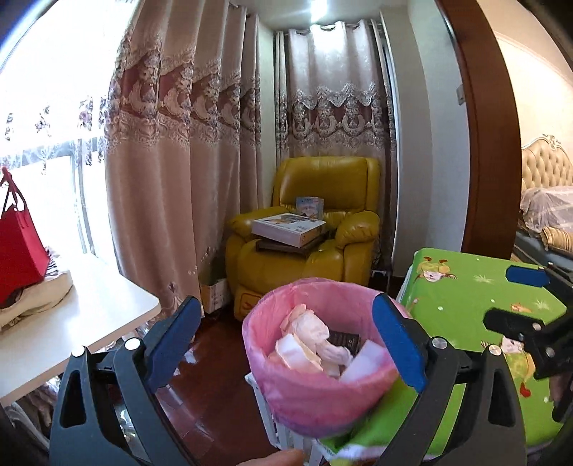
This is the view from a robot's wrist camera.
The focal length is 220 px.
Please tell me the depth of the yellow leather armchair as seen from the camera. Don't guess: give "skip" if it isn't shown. From the lens, the yellow leather armchair is about 122.9 centimeters away.
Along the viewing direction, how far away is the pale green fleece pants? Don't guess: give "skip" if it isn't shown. skip
